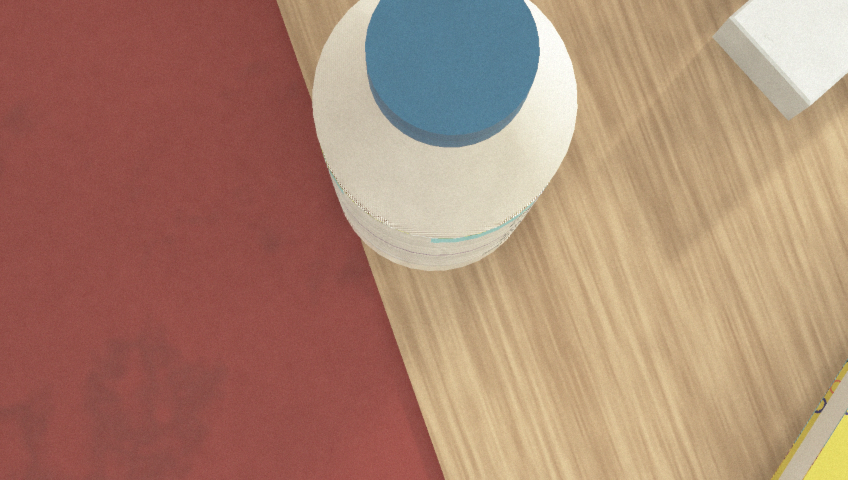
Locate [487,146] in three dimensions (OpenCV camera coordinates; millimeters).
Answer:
(12, -17, 263)

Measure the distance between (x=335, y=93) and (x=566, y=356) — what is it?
13.2cm

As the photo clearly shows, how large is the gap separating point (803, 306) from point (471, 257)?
0.094 m

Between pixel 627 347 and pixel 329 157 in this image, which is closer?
pixel 329 157

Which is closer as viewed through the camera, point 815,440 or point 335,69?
point 335,69

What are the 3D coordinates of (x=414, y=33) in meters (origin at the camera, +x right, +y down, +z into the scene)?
(-0.002, -0.035, 0.244)

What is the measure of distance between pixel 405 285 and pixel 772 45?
114mm

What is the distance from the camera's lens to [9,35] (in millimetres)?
390

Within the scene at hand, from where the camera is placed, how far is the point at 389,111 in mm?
246

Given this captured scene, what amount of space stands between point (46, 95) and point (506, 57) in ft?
0.608

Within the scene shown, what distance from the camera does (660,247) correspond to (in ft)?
1.261

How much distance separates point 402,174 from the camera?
0.271m

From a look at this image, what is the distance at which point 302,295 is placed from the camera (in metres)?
0.384

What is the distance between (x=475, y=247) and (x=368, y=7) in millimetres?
74

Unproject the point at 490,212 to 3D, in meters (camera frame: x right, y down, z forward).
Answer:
(0.013, -0.005, 0.282)

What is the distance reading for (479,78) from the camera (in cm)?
24.4

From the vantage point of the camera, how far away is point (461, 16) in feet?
0.804

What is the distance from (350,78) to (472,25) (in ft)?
0.113

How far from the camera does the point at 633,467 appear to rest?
37.8 centimetres

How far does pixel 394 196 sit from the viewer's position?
0.911ft
